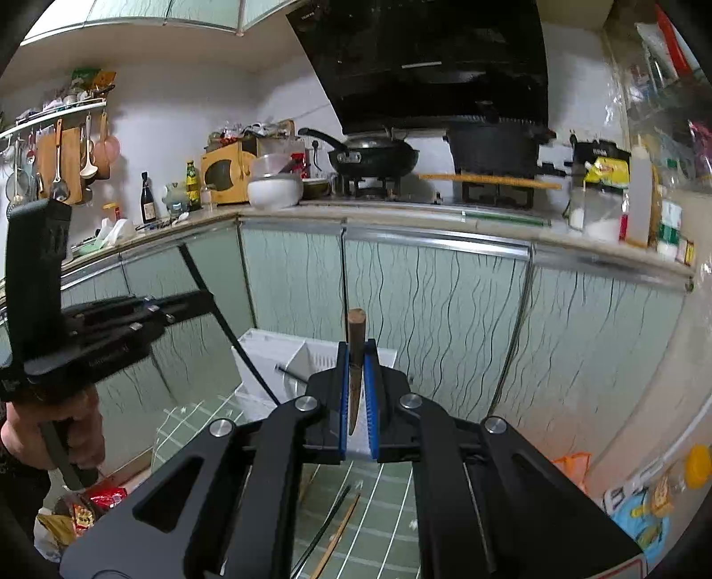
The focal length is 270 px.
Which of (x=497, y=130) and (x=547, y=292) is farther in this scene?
(x=497, y=130)

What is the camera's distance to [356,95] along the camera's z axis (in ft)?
3.077

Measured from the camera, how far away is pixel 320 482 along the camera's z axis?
1.111ft

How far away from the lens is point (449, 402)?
0.670 meters

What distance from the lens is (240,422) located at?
0.448 meters

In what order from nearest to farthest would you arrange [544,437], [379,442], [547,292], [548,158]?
[379,442], [547,292], [544,437], [548,158]

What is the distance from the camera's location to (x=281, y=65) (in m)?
1.198

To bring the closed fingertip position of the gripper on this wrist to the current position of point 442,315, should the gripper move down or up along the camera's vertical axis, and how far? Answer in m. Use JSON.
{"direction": "down", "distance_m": 0.034}

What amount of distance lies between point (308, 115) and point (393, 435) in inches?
60.11

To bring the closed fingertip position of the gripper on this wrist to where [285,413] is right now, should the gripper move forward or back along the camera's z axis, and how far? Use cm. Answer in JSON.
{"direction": "back", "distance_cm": 5.6}

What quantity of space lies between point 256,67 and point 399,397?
190.8 centimetres

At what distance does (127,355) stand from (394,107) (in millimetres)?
1157

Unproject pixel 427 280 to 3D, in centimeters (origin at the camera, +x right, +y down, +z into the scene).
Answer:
(16.6, -1.0, 59.9)

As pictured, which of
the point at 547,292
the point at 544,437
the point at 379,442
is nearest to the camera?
the point at 379,442

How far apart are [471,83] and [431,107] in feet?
0.673

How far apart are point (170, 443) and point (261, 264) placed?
65.1cm

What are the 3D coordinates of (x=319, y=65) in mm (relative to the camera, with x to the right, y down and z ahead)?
(-138, -891, 842)

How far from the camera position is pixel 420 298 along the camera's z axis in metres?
0.625

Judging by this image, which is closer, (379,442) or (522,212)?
(379,442)

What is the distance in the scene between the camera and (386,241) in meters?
0.622

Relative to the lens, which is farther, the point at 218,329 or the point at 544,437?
the point at 218,329

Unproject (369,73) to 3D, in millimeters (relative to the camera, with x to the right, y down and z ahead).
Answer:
(61, -808, 817)

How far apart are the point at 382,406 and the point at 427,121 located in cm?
114.1

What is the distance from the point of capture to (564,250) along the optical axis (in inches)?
15.79

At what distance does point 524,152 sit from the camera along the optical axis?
1.865ft

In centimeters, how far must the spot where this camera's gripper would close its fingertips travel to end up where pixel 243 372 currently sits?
33.1

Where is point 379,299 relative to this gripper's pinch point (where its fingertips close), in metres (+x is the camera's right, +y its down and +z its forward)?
(0.065, 0.001, 0.559)
